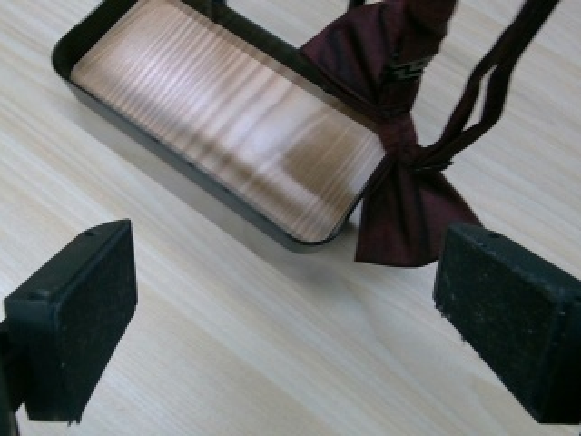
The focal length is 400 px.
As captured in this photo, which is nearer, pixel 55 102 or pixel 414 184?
pixel 414 184

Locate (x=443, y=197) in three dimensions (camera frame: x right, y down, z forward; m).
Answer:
(0.071, -0.010, 0.191)

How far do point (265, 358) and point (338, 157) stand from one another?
0.411 ft

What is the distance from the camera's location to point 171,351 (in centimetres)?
21.1

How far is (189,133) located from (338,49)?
0.106m

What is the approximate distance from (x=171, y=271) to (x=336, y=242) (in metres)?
0.098

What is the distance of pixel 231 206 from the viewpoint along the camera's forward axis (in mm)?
230

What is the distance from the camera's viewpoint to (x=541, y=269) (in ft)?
0.247

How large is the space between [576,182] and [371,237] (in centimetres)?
16.0

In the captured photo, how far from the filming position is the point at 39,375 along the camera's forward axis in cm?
6.2

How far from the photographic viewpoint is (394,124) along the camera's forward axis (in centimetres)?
18.7

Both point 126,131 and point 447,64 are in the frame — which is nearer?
point 126,131

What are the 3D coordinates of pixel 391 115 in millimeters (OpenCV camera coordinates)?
(45, -47, 185)

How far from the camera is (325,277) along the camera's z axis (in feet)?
0.757

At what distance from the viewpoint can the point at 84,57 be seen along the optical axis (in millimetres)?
245

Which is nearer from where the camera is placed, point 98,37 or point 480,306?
point 480,306

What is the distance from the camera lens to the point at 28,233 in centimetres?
22.0
